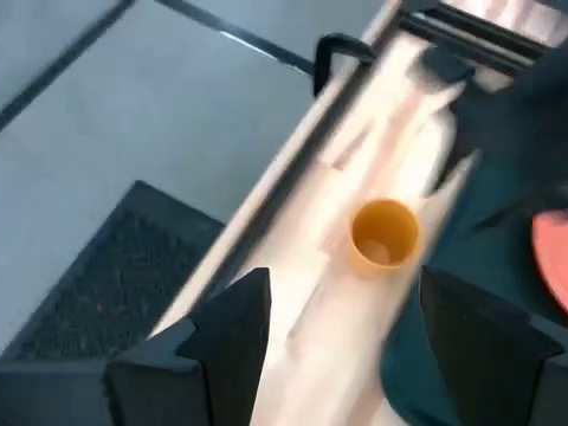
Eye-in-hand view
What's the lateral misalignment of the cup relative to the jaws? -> 8.2 centimeters to the right, roughly.
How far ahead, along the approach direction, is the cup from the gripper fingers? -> Around 34.3 centimeters to go.
